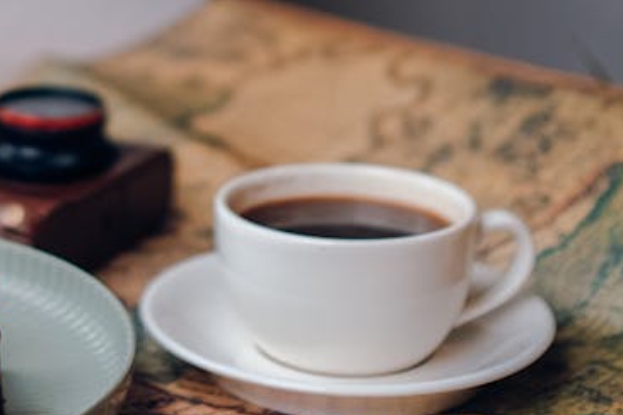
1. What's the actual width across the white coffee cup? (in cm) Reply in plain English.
About 7.5 centimetres.
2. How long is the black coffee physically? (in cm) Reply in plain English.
I'd guess 7.8 centimetres.
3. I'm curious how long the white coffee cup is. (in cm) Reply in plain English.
Somewhere around 11.4 centimetres.
